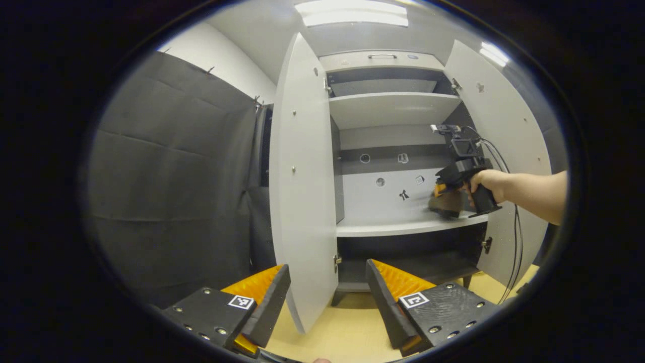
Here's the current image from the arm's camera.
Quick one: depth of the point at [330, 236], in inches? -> 13.2
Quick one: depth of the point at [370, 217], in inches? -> 24.9
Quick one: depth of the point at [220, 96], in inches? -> 32.4
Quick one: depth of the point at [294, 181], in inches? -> 7.7
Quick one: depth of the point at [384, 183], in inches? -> 24.7
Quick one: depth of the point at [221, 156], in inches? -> 33.0
